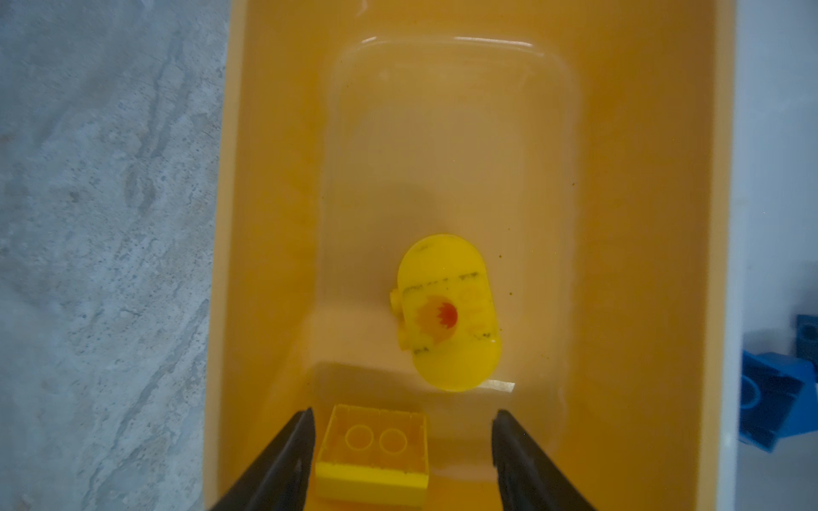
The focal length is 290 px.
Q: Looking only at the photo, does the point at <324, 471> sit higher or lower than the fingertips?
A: The point at <324, 471> is lower in the photo.
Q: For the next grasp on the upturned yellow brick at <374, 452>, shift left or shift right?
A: Left, judging by the image.
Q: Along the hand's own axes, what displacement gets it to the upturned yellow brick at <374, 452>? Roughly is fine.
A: Move 1 cm left, 4 cm down and 2 cm forward.
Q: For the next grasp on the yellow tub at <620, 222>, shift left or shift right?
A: Right, judging by the image.
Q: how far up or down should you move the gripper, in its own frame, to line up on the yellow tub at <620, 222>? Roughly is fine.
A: For the arm to point straight at the yellow tub at <620, 222>, its up/down shift in the tool frame is 5 cm up.
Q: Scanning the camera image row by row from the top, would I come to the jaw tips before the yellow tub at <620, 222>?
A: No.
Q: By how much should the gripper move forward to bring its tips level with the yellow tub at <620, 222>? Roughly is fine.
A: Looks like 6 cm.
